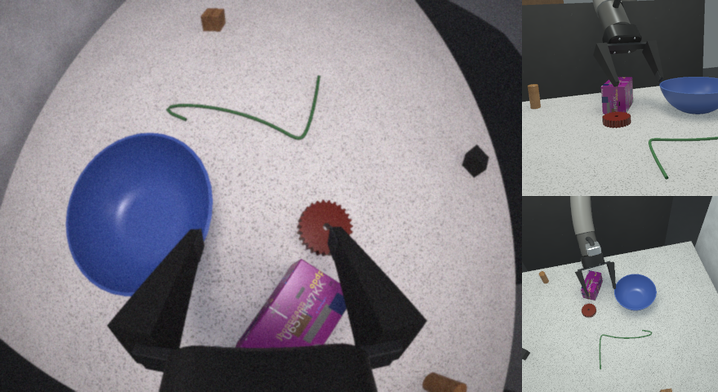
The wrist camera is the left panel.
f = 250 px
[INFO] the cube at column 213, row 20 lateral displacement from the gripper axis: Left 83mm.
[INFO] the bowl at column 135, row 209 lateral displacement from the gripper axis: Left 135mm.
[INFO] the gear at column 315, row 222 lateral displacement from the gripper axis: Right 48mm.
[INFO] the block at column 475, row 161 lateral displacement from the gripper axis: Right 286mm.
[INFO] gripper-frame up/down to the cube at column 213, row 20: Up 208mm.
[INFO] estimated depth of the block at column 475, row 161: 244mm.
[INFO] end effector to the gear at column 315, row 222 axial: 54mm.
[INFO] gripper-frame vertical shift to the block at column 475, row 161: Up 32mm.
